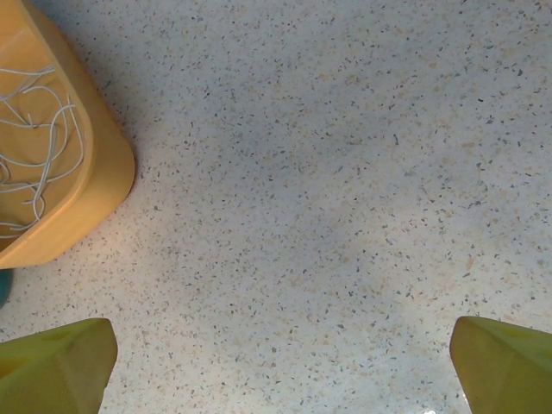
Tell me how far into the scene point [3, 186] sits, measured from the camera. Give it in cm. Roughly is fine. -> roughly 31 cm
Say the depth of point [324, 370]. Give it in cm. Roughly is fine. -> roughly 23 cm
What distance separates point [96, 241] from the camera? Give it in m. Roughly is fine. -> roughly 0.29 m
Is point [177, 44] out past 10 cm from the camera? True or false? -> true
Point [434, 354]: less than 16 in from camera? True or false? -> true
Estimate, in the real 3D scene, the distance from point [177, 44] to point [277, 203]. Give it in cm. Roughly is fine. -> roughly 17 cm
